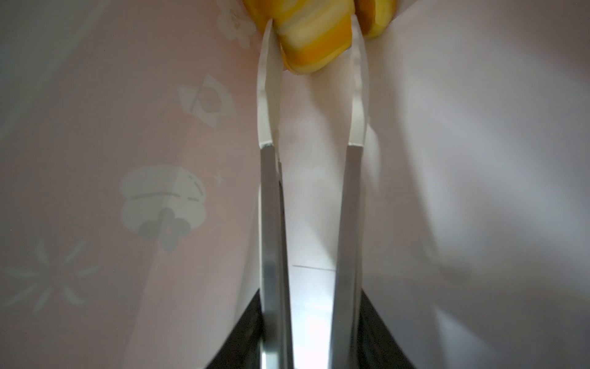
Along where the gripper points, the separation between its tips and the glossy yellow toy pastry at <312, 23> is 10.6 centimeters.
